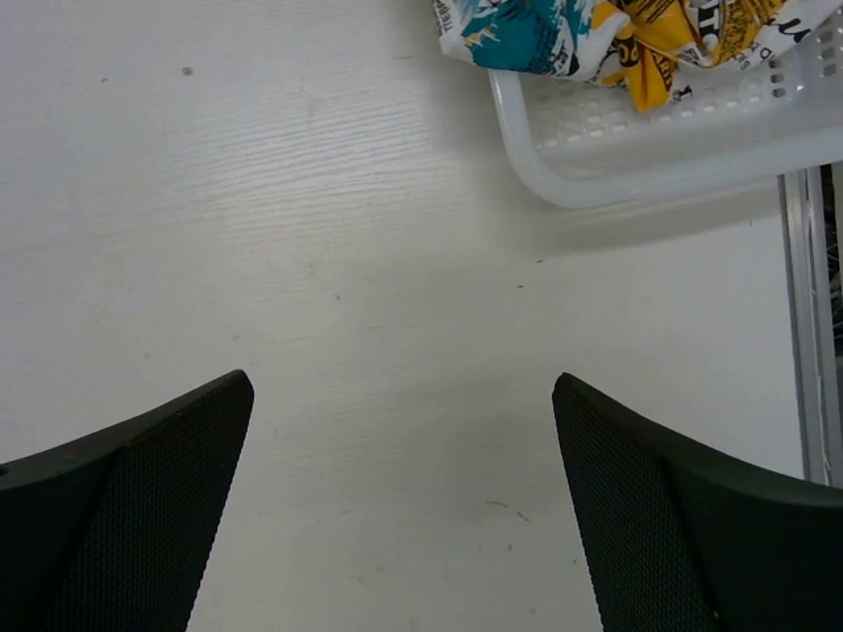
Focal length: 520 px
Suppose the image is mirrored so that its top and bottom trade places. Is the white plastic basket near (593,184) then on the left or right side? Format: JSON
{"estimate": "right"}
To slide the white plastic basket near (593,184) away from the centre of the photo, which side of it should I push, right or left? Format: JSON
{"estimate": "left"}
Does the right half of the photo contain more or less of the shorts near (580,32) than the left half? Format: JSON
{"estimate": "more"}
